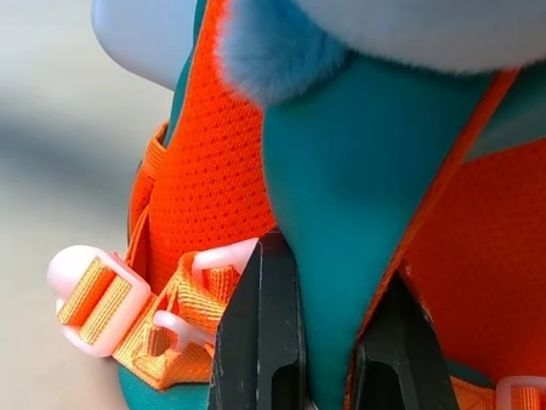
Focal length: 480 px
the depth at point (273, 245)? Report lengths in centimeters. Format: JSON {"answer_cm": 10.7}
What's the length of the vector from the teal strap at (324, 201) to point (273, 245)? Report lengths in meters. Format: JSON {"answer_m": 0.028}
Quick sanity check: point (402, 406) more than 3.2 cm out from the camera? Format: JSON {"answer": true}
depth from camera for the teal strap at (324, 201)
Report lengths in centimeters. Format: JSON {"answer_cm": 8.3}
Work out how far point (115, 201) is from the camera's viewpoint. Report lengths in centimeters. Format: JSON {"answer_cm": 29.1}
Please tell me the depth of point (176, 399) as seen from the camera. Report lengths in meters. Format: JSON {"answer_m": 0.146}
